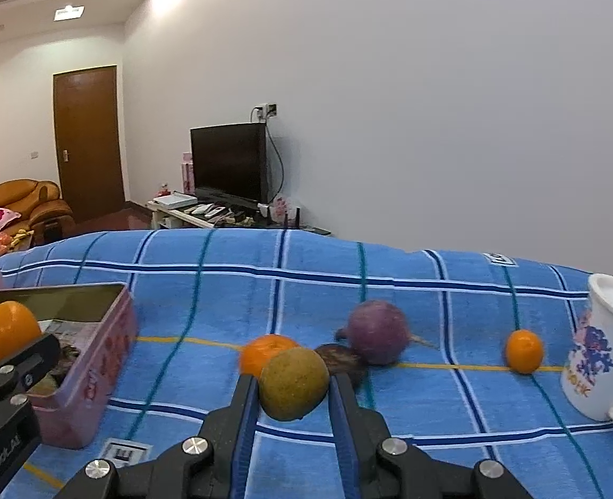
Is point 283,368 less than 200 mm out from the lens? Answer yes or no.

Yes

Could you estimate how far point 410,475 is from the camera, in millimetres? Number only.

59

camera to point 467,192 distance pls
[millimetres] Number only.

1117

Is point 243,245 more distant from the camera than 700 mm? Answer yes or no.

No

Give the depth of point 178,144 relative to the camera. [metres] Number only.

2.609

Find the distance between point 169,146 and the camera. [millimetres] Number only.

2722

